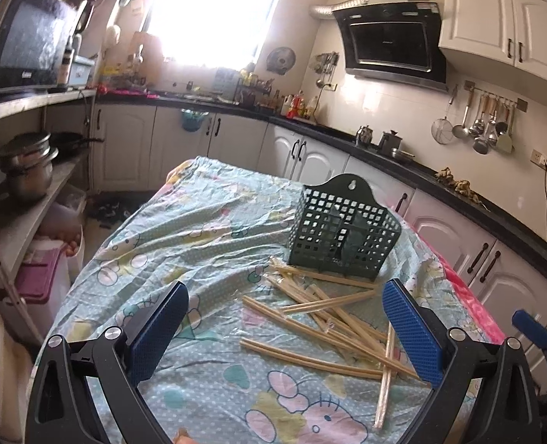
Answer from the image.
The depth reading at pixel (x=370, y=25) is 111.3 centimetres.
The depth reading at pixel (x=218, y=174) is 68.3 centimetres.
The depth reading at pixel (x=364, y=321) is 30.9 centimetres.
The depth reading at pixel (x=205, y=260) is 34.9 centimetres.
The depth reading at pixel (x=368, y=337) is 27.1 centimetres.
